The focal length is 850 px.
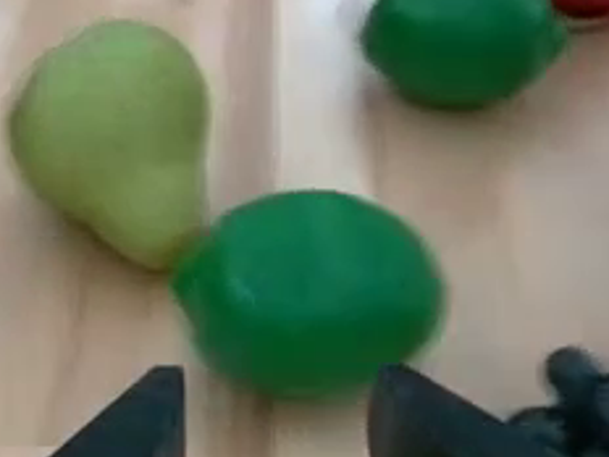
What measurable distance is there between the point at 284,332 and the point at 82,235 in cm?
12.0

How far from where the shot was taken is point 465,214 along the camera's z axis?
0.360 metres

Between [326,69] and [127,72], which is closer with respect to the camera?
[127,72]

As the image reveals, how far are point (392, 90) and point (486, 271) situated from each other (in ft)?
0.390

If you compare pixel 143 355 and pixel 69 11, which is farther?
pixel 69 11

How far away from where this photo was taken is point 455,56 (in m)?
0.379

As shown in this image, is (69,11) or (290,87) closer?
(290,87)

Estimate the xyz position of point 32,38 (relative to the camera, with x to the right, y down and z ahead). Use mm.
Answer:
(-143, -100, 432)

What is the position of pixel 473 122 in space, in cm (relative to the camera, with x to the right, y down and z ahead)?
(7.6, -4.9, 40.5)

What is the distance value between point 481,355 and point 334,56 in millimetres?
189

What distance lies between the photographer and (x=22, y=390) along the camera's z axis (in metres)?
0.280

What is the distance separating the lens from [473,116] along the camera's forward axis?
16.02 inches

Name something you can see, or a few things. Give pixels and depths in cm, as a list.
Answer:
- lime (308, 290): 25.2 cm

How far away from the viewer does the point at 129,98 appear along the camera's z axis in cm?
29.8

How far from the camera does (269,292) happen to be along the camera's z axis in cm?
25.2

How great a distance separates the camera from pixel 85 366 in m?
0.289

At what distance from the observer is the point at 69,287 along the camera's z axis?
1.031 feet

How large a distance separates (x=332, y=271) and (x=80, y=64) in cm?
12.2
